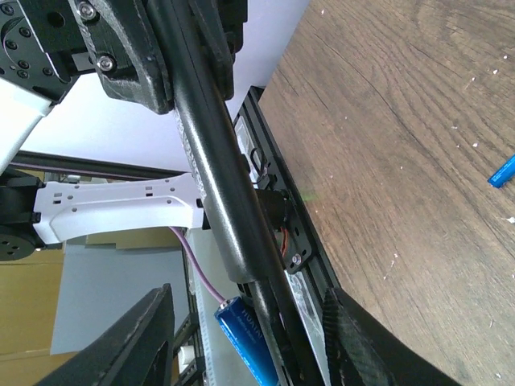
The sideways correction needed to align the end effector with the blue battery @ (236,318) is 0.7 cm to the left.
The blue battery @ (236,318) is at a depth of 9.2 cm.
